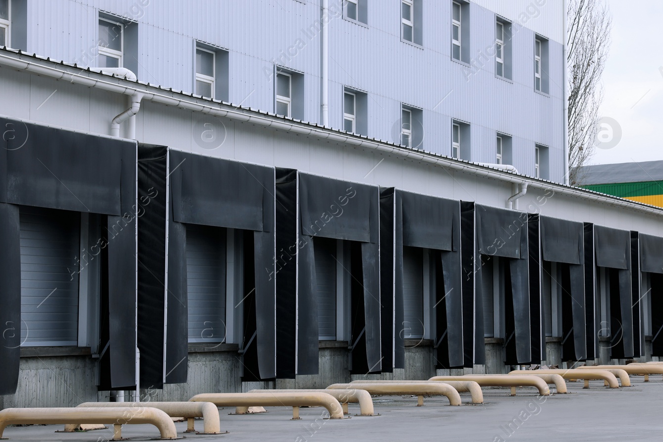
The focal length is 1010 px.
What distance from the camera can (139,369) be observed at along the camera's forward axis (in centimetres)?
1309

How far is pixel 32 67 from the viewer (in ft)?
38.9

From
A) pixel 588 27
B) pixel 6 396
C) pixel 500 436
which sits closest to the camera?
pixel 500 436

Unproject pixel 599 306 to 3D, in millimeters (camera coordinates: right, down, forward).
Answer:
(7206, 2315, 27410)

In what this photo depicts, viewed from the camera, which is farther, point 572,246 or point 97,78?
point 572,246

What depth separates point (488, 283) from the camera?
22915 millimetres

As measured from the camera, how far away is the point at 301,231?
15875mm

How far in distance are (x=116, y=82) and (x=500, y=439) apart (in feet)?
22.1

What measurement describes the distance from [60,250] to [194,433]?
353 cm

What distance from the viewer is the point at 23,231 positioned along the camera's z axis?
12293 mm

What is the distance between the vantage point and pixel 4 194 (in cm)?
1114

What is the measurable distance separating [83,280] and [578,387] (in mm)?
10539

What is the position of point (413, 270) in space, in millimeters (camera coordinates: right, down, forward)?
(1637, 995, 20266)

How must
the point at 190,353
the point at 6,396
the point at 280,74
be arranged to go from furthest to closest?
the point at 280,74
the point at 190,353
the point at 6,396

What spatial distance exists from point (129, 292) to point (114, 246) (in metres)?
0.63

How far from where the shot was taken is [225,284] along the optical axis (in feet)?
50.4

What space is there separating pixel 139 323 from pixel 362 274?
5356 millimetres

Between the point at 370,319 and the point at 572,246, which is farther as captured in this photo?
the point at 572,246

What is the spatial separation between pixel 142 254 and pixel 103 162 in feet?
4.44

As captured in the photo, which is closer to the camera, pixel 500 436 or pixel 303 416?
pixel 500 436

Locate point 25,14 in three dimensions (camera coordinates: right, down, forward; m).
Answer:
(-4.84, -3.26, 15.95)

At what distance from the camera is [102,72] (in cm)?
1317

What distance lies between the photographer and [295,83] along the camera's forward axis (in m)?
22.0
